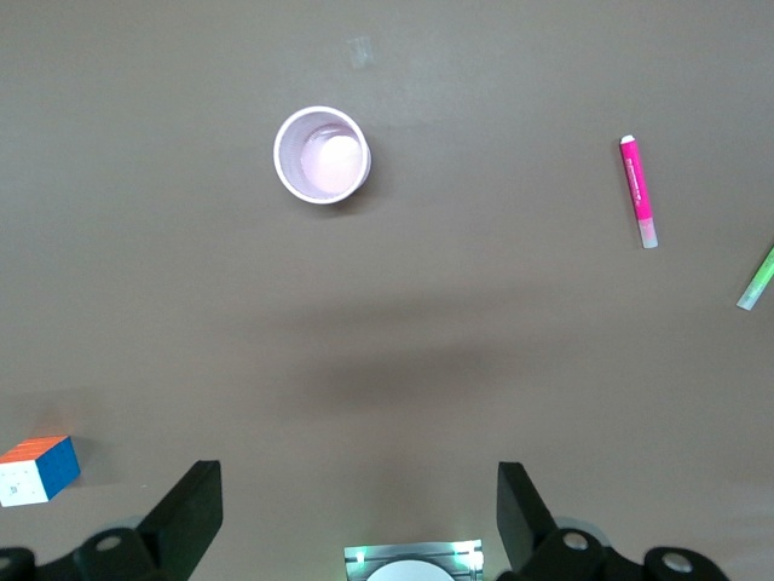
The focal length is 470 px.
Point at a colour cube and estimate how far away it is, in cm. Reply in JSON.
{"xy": [36, 467], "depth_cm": 57.4}
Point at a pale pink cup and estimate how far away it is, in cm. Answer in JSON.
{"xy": [321, 156], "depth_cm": 53.3}
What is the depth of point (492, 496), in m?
0.638
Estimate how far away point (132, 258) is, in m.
0.570
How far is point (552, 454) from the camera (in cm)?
62.1
